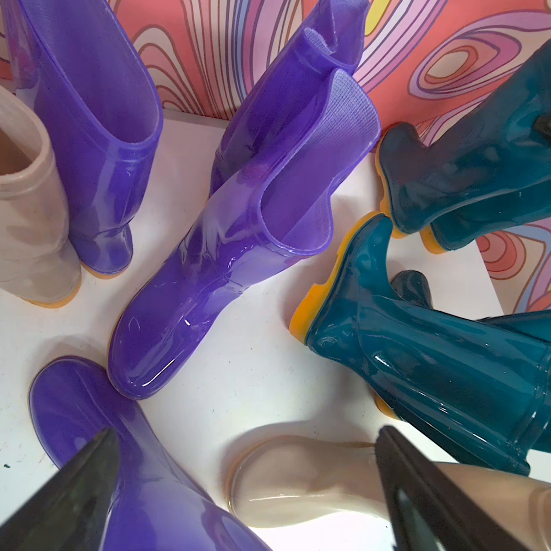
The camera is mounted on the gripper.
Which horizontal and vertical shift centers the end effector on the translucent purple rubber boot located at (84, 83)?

Left 8.2 cm, up 9.7 cm

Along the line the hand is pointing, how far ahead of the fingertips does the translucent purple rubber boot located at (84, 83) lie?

11.8 cm

